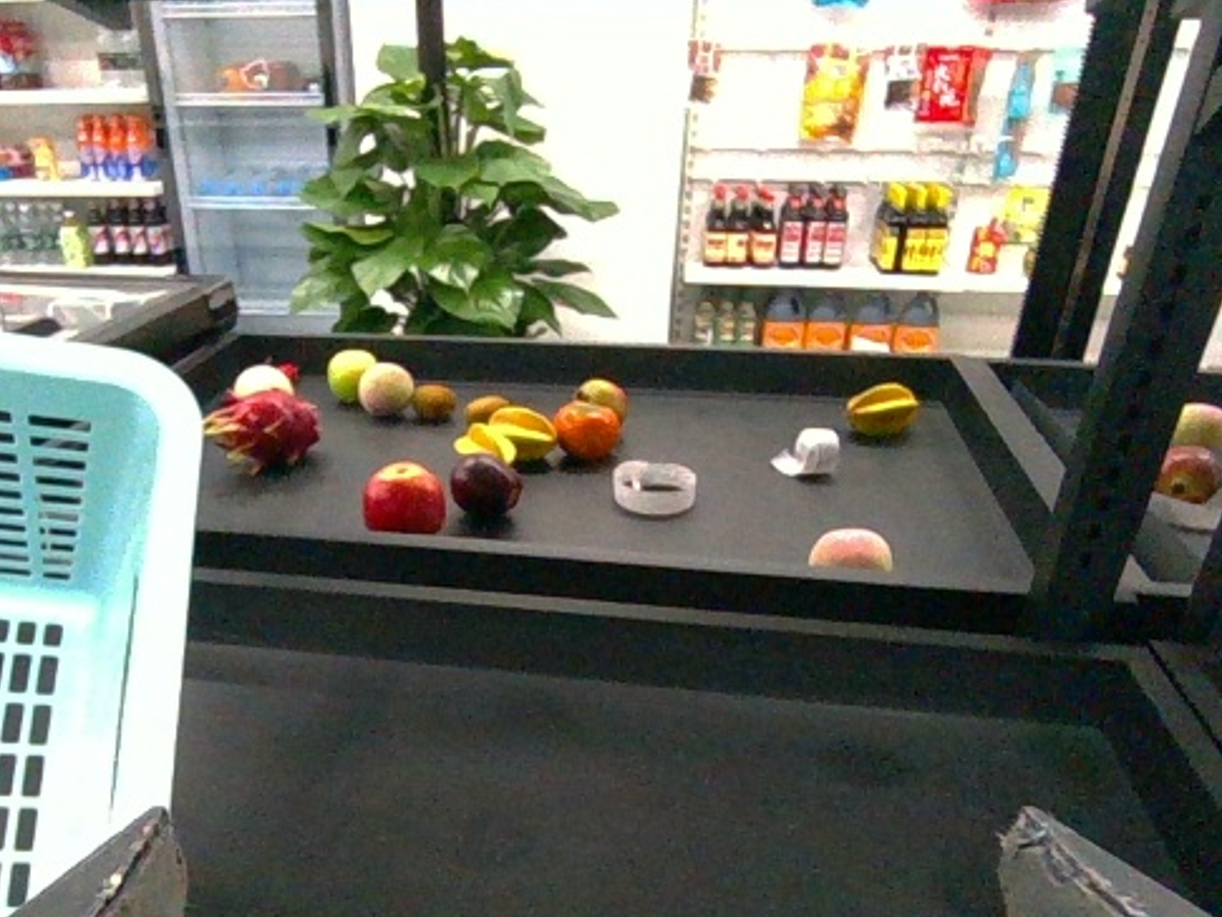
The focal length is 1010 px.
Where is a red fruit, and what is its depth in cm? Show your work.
Pixel: (270, 429)
Edge pixels: (256, 396), (269, 463)
Apparent size = √((269 − 256)² + (463 − 396)²) = 68 px
Actual size ≈ 8.3 cm
Distance = focal length × actual size / apparent size = 1010 × 8.3 / 68 = 123.3 cm
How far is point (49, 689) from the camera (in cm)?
51.6
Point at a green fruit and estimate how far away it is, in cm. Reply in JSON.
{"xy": [348, 366], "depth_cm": 148.7}
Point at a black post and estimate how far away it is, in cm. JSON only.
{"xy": [1210, 180], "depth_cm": 64.4}
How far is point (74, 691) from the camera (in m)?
0.515
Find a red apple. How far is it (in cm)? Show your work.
Pixel: (404, 500)
Edge pixels: (364, 497), (444, 497)
Apparent size = 444 − 364 = 80 px
Actual size ≈ 8.7 cm
Distance = focal length × actual size / apparent size = 1010 × 8.7 / 80 = 109.8 cm
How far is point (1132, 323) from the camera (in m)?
0.697
